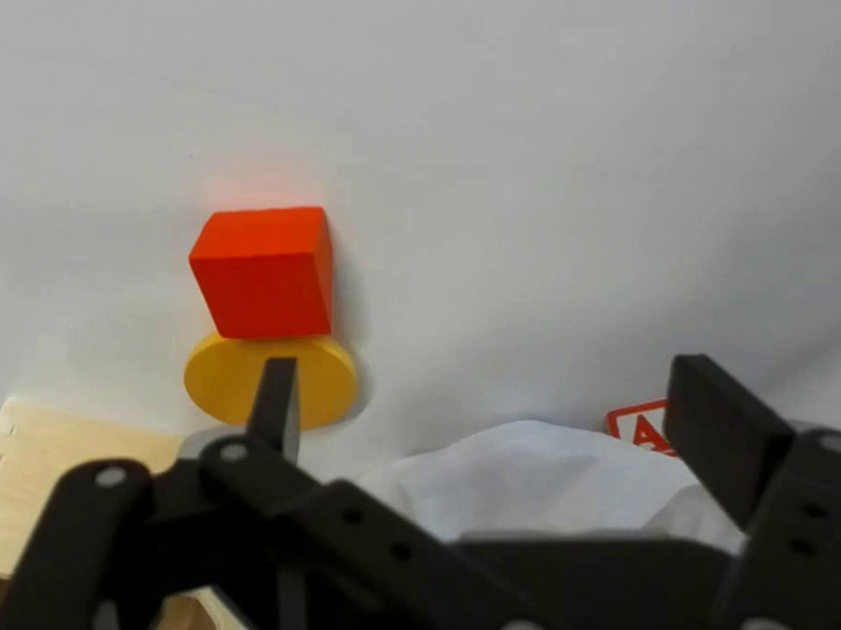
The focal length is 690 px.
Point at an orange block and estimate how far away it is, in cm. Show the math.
Pixel: (262, 248)
Edges: (257, 211), (265, 337)
Span in the image = √((265 − 257)² + (337 − 211)²) = 126 px
Actual span ≈ 4.3 cm
Distance from the camera = focal length × actual span ÷ span in the image = 690 × 4.3 ÷ 126 = 23.5 cm
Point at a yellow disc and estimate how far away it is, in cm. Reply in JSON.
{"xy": [225, 365], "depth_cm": 26.8}
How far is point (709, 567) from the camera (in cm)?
9.0
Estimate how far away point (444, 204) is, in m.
0.232
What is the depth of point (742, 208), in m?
0.229
